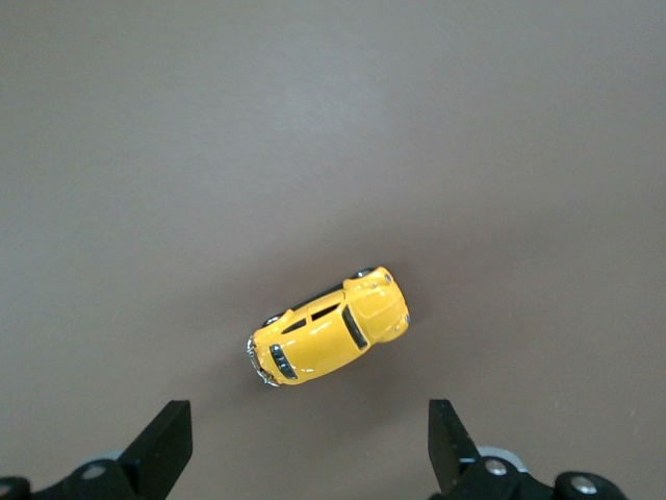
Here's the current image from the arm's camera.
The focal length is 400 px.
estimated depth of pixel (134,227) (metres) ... 0.27
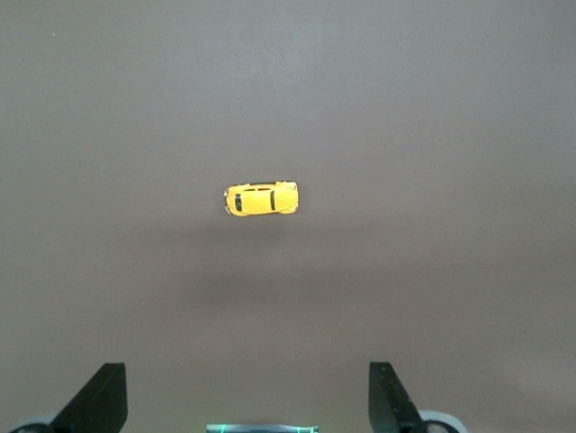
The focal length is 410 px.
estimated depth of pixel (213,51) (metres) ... 0.58
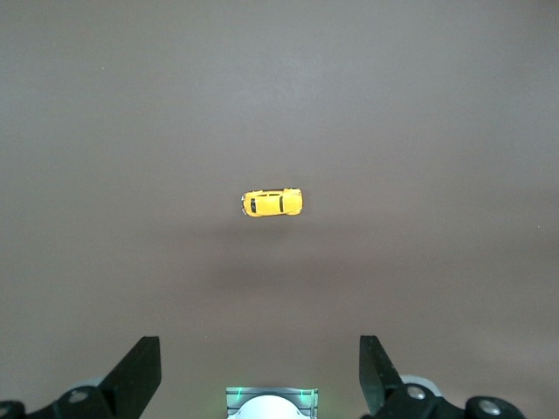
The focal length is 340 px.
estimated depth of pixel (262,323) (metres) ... 0.68
